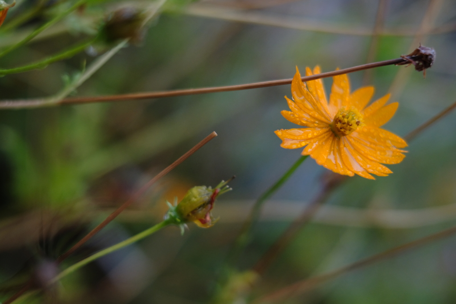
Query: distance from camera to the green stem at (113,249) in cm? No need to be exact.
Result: 15 cm
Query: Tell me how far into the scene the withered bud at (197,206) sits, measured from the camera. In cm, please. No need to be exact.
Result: 15 cm
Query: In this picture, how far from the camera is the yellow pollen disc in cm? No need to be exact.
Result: 16 cm
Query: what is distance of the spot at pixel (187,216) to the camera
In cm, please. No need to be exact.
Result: 15 cm
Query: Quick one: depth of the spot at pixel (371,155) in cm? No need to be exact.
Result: 16 cm
